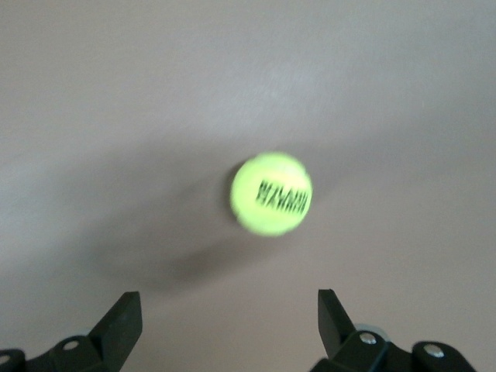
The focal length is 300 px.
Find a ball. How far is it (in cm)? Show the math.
Pixel: (271, 187)
Opposite edges: (271, 152), (271, 235)
Span in pixels = 235 − 152 = 83 px
Physical span ≈ 7.2 cm
Depth = focal length × physical span / span in pixels = 300 × 7.2 / 83 = 26.0 cm
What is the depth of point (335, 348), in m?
0.117
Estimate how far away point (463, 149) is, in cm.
30.4
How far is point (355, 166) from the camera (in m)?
0.294
